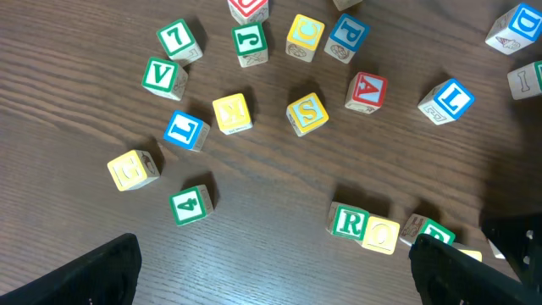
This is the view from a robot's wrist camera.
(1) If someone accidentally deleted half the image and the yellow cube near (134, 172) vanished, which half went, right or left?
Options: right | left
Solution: left
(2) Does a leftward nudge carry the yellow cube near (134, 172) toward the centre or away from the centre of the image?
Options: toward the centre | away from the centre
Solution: away from the centre
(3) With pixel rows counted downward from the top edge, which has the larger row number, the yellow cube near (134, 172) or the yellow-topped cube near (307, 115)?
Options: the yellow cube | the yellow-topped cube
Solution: the yellow cube
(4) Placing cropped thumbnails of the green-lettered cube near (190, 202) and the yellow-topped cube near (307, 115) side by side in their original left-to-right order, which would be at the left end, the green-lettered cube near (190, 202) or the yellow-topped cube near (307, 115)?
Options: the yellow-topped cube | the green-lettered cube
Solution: the green-lettered cube
